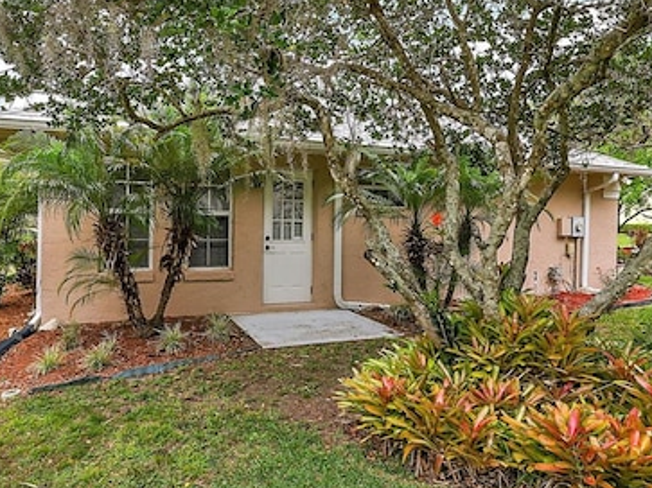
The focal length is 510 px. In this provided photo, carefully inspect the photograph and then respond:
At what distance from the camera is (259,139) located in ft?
15.8

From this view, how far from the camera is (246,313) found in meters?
7.44

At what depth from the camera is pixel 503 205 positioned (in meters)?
3.93

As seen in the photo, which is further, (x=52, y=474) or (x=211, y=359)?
(x=211, y=359)

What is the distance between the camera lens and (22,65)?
379cm

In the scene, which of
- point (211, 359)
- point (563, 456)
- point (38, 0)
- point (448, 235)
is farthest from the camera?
point (211, 359)

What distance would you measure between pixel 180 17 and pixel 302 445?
9.52 ft

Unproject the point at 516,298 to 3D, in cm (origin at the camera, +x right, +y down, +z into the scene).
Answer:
(151, 43, 407)

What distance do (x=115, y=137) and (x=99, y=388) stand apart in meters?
2.70

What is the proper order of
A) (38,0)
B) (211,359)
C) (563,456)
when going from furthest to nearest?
1. (211,359)
2. (38,0)
3. (563,456)

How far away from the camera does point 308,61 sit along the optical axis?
4272 mm

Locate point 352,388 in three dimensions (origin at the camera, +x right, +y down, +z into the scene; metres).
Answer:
(0.19, 1.01, 3.60)

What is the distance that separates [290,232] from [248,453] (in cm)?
474

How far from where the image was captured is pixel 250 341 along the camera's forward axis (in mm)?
5971

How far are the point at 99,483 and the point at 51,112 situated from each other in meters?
3.36

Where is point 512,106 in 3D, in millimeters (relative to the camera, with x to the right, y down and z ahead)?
(1592, -1175, 4334)

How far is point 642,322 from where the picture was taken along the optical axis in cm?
695

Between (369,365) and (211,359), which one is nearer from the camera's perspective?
(369,365)

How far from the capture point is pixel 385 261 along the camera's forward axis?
429cm

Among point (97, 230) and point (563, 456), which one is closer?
point (563, 456)

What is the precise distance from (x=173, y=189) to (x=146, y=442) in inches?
115

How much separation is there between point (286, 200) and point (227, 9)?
192 inches

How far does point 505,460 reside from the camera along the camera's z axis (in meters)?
2.86
